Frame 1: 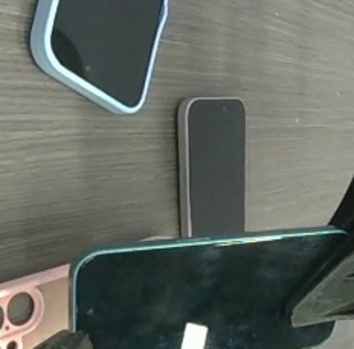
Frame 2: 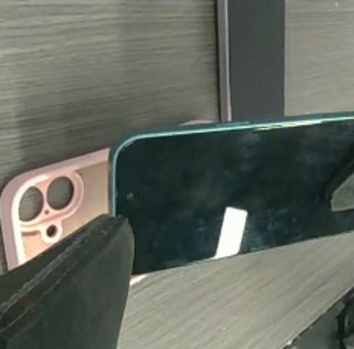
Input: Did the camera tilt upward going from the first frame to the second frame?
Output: No.
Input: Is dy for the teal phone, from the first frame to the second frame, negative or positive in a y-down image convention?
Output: Negative.
